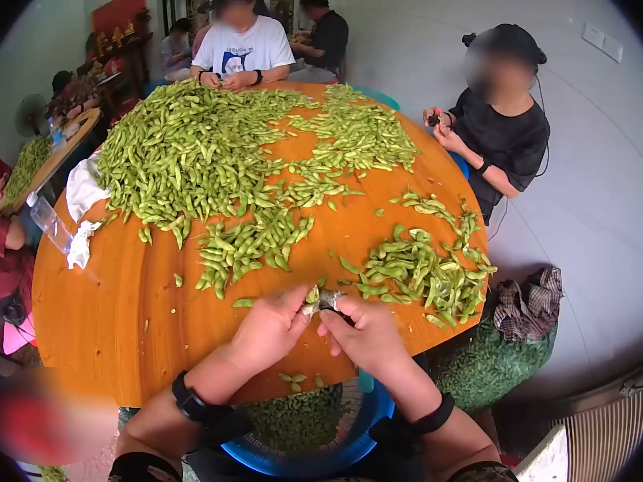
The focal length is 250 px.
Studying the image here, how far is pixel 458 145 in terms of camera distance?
0.680 meters

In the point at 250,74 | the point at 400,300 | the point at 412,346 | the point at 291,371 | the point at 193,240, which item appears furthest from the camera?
the point at 250,74

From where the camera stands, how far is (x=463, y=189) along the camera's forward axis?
0.574 m

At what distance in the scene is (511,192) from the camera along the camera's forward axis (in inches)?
26.28

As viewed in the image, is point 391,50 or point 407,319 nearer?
point 407,319

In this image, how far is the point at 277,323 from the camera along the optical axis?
0.256 meters

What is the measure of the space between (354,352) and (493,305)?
0.743m

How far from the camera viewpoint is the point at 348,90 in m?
0.850

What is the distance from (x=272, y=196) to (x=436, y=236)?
34.2 centimetres

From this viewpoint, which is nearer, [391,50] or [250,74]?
[250,74]

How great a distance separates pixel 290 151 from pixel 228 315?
1.405ft

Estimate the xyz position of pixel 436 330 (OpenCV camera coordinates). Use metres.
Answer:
(0.184, 0.145, 0.348)

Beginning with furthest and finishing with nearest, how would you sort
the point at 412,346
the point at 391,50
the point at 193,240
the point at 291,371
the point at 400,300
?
the point at 391,50 > the point at 193,240 > the point at 400,300 > the point at 412,346 > the point at 291,371

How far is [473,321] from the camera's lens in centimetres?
35.9

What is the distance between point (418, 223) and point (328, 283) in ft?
0.749

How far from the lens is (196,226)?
43.1cm

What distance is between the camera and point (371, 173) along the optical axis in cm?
55.2

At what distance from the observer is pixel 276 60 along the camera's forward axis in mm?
911

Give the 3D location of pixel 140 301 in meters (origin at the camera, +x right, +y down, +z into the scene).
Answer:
(-0.307, 0.103, 0.329)

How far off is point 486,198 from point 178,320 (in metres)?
0.987

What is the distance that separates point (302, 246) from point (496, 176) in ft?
2.322

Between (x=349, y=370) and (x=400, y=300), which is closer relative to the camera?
(x=349, y=370)

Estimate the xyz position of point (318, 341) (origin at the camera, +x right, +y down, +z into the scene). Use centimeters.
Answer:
(-0.4, 14.2, 33.0)
